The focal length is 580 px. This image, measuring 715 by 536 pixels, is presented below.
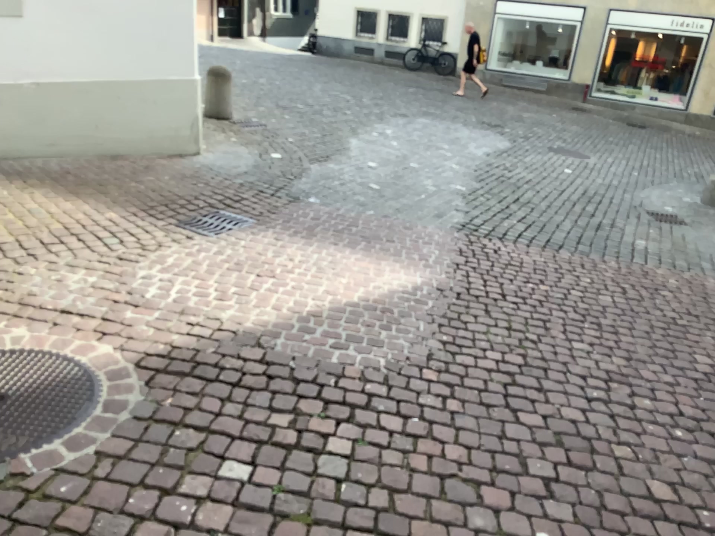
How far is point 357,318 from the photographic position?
3.20 metres

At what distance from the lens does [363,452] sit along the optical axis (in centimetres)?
214

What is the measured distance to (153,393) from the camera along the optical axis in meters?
2.30

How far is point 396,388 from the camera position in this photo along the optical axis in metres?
2.59

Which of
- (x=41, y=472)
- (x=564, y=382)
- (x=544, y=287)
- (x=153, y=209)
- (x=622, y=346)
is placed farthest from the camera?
(x=153, y=209)

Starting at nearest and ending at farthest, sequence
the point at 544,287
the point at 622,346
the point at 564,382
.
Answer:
the point at 564,382
the point at 622,346
the point at 544,287

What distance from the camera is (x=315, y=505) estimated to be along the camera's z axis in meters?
1.86

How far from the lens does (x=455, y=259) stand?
14.3ft

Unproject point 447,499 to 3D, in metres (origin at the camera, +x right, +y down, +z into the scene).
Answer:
(0.32, 0.78, 1.97)

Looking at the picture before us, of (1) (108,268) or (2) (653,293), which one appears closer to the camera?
(1) (108,268)

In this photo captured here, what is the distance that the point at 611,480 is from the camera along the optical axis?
2176mm

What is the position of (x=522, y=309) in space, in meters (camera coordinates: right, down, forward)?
(1.06, 0.26, 3.63)

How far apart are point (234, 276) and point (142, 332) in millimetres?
846

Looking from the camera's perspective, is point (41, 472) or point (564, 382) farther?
point (564, 382)

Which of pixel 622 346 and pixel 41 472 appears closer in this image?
pixel 41 472

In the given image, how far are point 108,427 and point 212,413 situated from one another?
1.20 feet

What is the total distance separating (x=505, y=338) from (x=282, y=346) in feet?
4.13

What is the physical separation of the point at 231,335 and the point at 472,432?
1.21 meters

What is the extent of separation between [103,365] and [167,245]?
58.8 inches

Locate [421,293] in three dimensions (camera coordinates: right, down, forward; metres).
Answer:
(0.44, 0.16, 3.68)

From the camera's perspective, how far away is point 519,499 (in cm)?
202

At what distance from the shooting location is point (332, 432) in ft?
7.29

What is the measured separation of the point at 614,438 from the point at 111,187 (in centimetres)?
416
